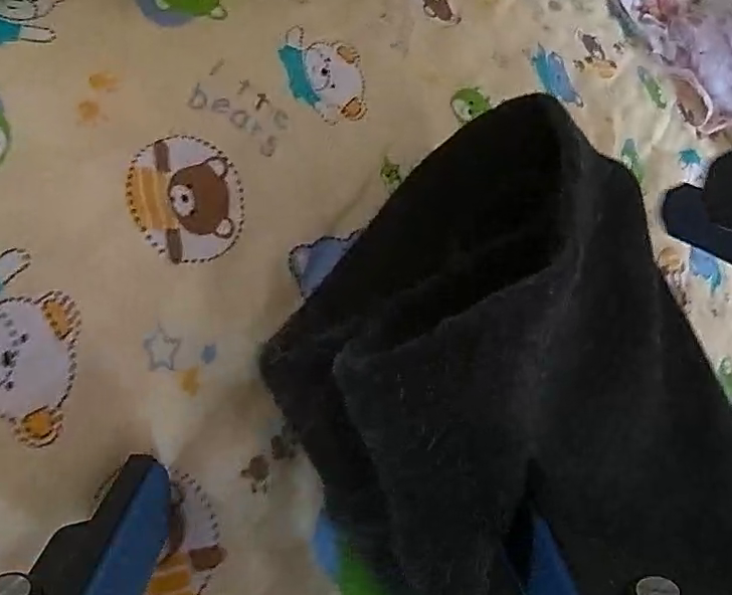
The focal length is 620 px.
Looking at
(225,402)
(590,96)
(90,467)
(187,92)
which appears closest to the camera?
(90,467)

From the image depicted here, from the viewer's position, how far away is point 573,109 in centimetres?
25.5

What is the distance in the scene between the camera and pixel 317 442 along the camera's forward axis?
124 millimetres

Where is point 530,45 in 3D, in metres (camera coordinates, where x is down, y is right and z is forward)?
(-0.112, 0.074, 0.254)

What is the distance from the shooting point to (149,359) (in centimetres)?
11.8

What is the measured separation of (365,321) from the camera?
12.4 centimetres

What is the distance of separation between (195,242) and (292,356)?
34 mm

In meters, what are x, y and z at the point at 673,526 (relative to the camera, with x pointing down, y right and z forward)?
(0.064, 0.087, 0.150)

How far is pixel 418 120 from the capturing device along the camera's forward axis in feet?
0.63

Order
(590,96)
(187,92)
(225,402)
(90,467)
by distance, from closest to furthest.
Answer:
(90,467) < (225,402) < (187,92) < (590,96)

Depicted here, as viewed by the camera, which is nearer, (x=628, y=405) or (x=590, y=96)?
(x=628, y=405)

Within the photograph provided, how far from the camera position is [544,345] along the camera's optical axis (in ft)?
0.38

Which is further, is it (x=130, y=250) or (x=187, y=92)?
(x=187, y=92)

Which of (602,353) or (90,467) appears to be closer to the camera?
(90,467)

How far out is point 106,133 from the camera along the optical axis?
129 millimetres

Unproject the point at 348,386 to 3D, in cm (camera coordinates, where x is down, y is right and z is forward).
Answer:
(1.6, -0.3, 11.3)

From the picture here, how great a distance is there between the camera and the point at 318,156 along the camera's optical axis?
162 millimetres

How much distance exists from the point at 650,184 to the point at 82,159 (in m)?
0.25

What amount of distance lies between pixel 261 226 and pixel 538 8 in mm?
213

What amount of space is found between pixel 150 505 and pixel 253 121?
0.10 metres

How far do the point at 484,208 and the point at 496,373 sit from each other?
4.3cm

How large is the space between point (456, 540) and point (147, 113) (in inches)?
4.60

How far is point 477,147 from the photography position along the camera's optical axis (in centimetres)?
14.2
